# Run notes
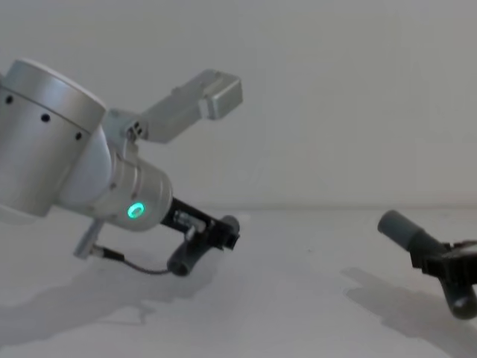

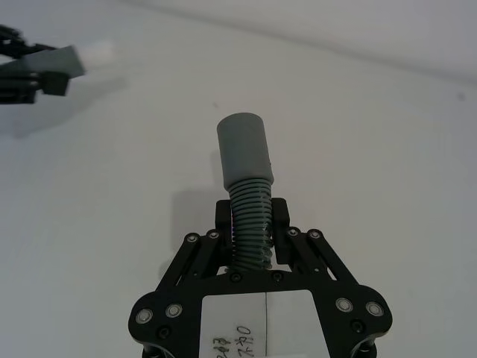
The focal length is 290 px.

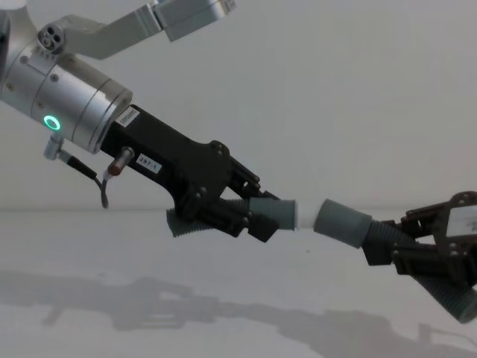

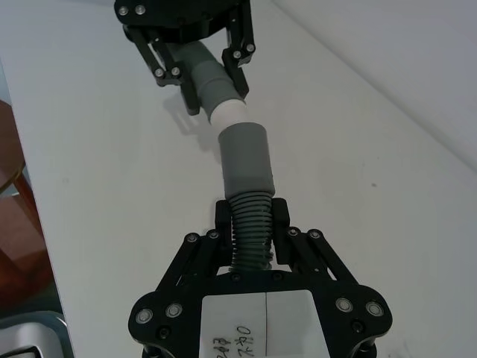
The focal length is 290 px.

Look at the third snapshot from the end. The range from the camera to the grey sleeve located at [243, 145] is 17 cm.
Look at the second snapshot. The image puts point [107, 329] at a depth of 17 cm.
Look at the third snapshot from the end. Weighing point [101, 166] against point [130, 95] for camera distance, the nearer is point [101, 166].
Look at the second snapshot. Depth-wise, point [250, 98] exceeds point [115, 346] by 10 cm.
